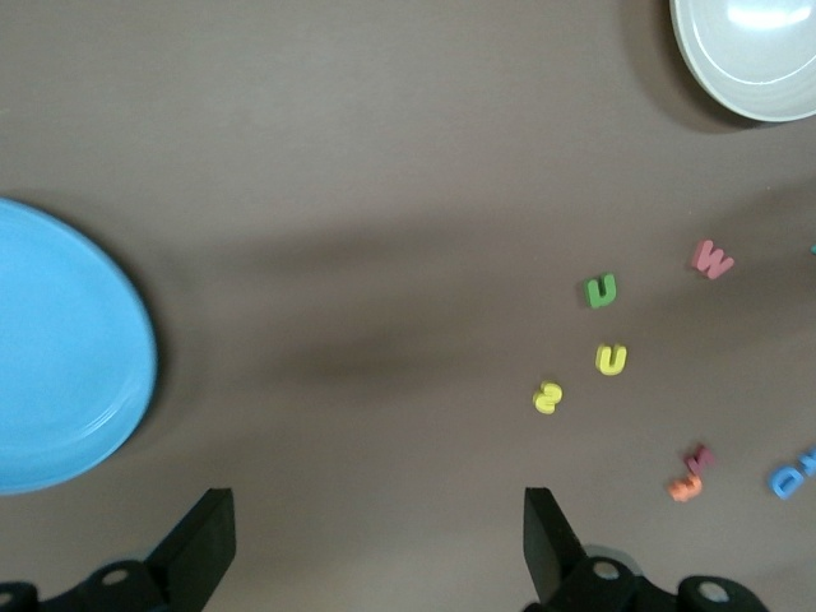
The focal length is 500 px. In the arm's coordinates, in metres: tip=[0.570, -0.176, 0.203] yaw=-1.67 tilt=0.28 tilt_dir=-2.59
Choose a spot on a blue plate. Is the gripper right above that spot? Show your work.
Blue plate: at (64, 364)
Spot straight below the gripper: (346, 309)
Offset right in the picture: about -0.194 m
Offset up in the picture: about -0.021 m
Picture right, in the arm's axes = (cos(yaw), sin(yaw)) = (cos(-1.67), sin(-1.67)) = (-0.099, -0.995)
Picture up, in the arm's axes = (-sin(yaw), cos(yaw)) = (0.995, -0.099)
Move = offset right * picture right + offset up * picture up = -0.194 * (-0.099, -0.995) + (-0.021) * (0.995, -0.099) = (-0.002, 0.195) m
Goal = tip + move = (0.570, -0.176) + (-0.002, 0.195) = (0.568, 0.019) m
Distance to move = sqrt((-0.002)^2 + 0.195^2) = 0.195 m
Lined up (within 0.02 m)? 0.195 >= 0.02, so no
